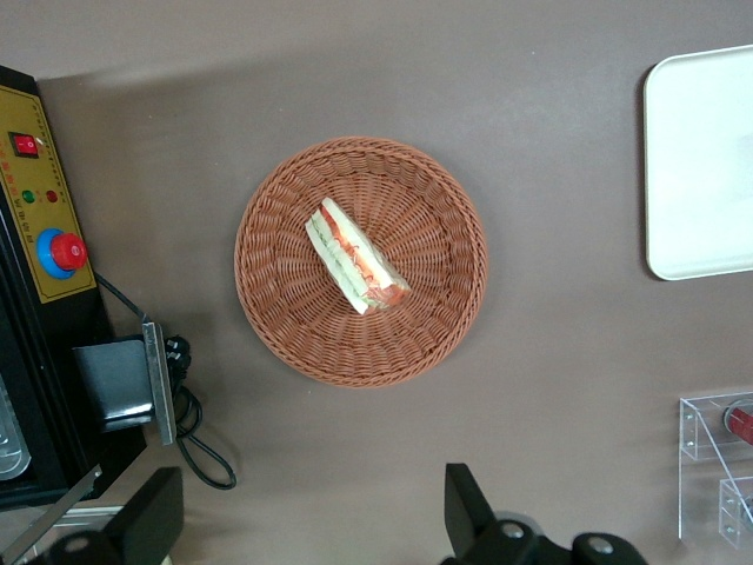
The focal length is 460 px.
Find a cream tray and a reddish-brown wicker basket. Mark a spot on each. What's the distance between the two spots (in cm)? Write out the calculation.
Cream tray: pixel (705, 165), depth ≈ 55.3 cm
Reddish-brown wicker basket: pixel (282, 296), depth ≈ 57.4 cm
Offset across the image ≈ 54.3 cm
Depth offset = 57.4 - 55.3 = 2.1 cm
Distance = √(offset across the image² + depth offset²) = √(54.3² + 2.1²) = 54.3 cm
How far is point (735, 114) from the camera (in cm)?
54.1
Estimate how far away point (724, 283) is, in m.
0.582
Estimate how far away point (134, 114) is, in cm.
54.8
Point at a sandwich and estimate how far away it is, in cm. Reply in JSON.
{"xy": [354, 261], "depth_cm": 47.6}
